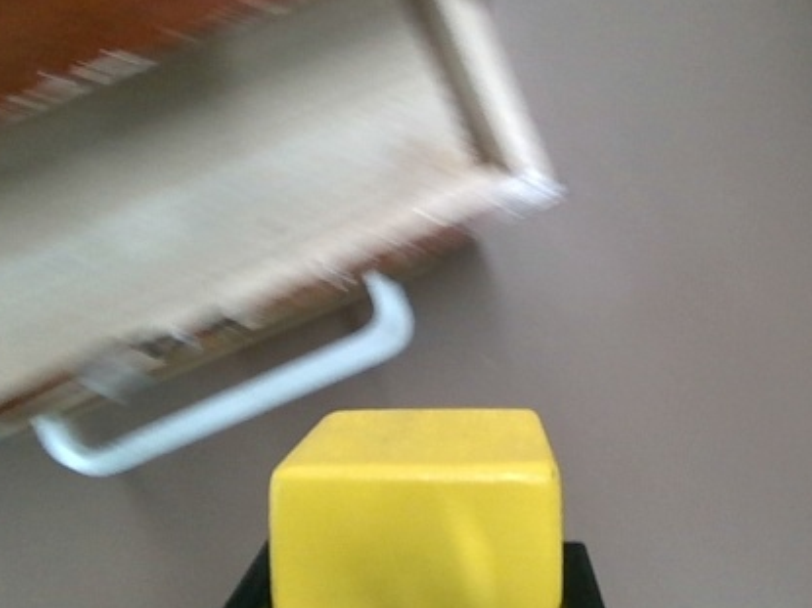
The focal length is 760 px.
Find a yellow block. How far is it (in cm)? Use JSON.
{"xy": [417, 519], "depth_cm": 13.5}
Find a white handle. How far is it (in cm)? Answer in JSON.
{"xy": [382, 339], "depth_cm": 35.8}
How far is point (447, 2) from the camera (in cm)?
33.0
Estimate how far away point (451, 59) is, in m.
0.36
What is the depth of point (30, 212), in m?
0.36
